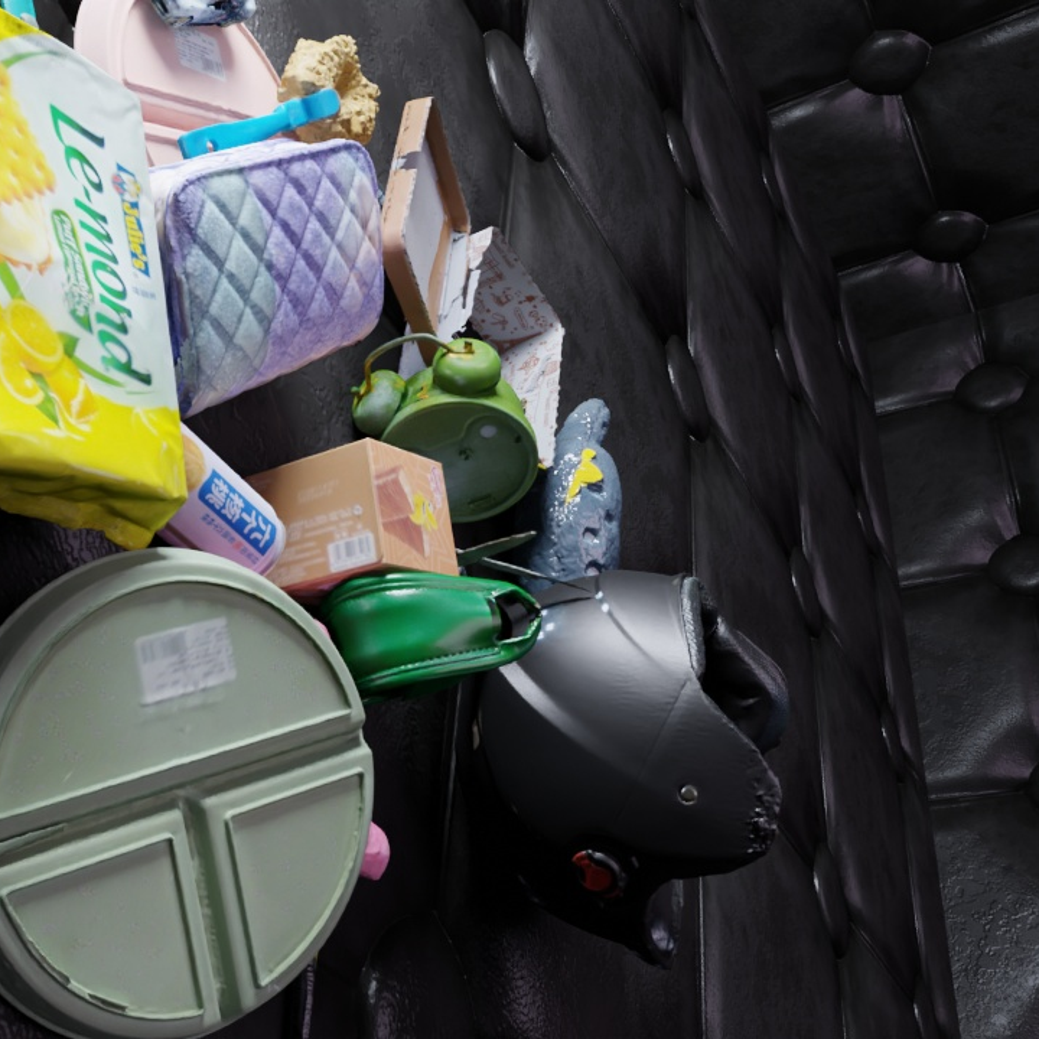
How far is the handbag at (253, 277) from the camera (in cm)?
76.4
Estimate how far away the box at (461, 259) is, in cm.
103.2
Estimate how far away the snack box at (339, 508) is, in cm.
81.7
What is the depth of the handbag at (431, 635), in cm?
81.0
